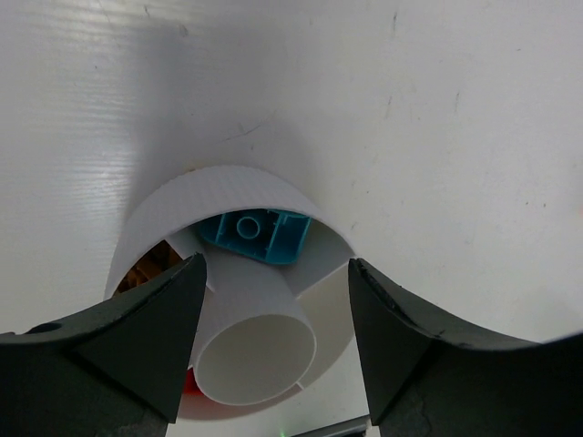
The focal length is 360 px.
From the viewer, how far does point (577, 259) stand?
448 millimetres

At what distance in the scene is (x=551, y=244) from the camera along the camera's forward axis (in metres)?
0.416

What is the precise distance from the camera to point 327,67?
243 millimetres

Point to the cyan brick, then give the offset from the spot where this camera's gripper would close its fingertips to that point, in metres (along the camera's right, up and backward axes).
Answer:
(258,233), offset (-0.012, 0.010, -0.053)

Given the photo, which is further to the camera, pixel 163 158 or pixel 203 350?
pixel 163 158

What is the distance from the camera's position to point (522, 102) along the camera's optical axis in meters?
0.310

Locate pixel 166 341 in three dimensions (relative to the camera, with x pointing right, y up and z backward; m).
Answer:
(-0.036, -0.036, -0.104)

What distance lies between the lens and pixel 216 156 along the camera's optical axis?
24.5 cm

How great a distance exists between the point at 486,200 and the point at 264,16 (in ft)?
0.883

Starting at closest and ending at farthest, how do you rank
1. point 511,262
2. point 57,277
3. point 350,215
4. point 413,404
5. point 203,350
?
point 413,404 → point 203,350 → point 57,277 → point 350,215 → point 511,262

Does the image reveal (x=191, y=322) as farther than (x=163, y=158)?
No

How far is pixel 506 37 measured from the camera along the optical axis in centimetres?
27.7

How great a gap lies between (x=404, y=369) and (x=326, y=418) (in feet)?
1.317

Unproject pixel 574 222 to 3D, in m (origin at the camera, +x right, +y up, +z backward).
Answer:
(0.332, -0.002, -0.412)

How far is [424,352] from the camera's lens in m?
0.067

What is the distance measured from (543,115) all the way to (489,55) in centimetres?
9.4

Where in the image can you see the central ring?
(258, 360)

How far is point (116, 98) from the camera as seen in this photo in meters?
0.210

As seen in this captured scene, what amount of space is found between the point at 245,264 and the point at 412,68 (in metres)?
0.191
